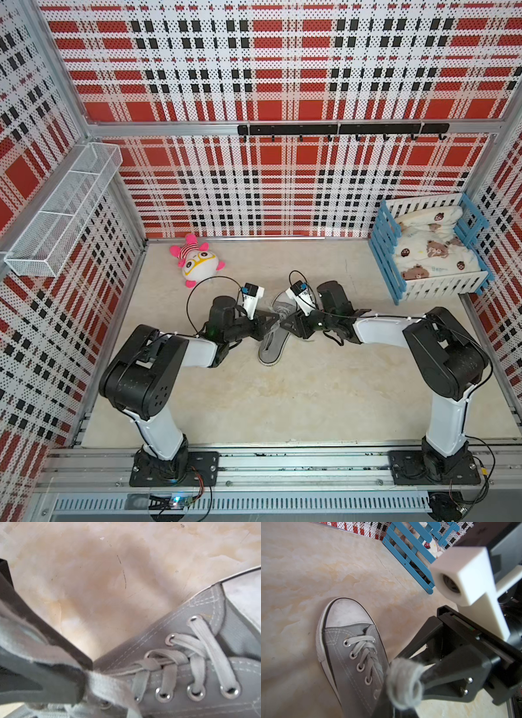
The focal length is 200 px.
Tell me the depth offset from the shoe at pixel [226, 709] to the point at [129, 628]. Tell me briefly.
The point at [129, 628] is 3.3in farther back.

Checking: how far is the point at [36, 645] from my camera right now? Tell me briefly.
Roughly 2.7in from the viewpoint.

How far away does the point at [247, 530] sit from the point where this was shot? Tell me briefly.
Depth: 7.2in.

distance from camera to the point at [204, 693]? Tell me briefly.
I'd estimate 4.3in.

is the point at [96, 682] more distant from the lens than the point at [212, 531]
nope

How much distance separates the camera from the point at [240, 550]? Tell me briefly.
7.0in, roughly.

